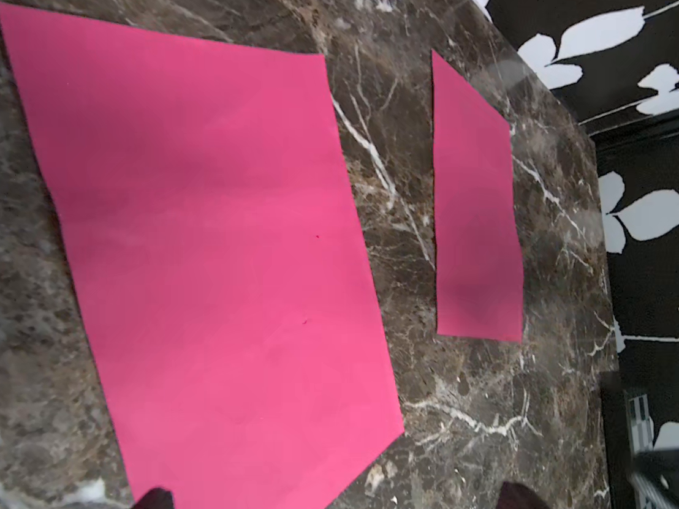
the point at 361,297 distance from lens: 23.3 cm
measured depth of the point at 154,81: 16.3 cm
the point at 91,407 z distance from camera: 13.1 cm
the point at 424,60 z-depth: 32.5 cm
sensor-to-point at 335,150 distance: 23.4 cm
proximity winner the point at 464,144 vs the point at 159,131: the point at 159,131
